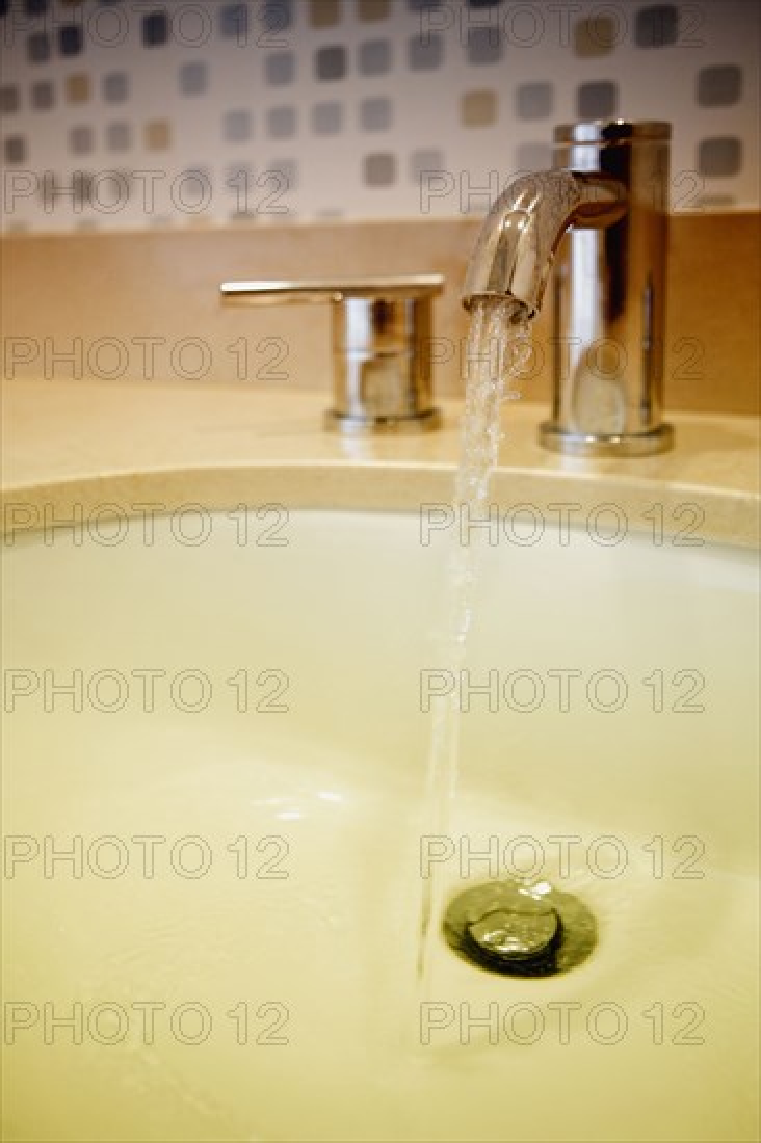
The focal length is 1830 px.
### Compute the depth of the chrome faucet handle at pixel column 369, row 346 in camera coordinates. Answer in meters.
0.838 meters

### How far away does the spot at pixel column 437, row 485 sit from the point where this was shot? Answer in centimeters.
77.0 centimeters

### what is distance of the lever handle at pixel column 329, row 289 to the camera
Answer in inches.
32.4 inches

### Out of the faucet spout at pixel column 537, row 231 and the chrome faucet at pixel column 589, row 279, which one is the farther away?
the chrome faucet

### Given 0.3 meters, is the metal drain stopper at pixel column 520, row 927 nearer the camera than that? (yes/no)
no

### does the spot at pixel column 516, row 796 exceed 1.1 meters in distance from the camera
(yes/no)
no

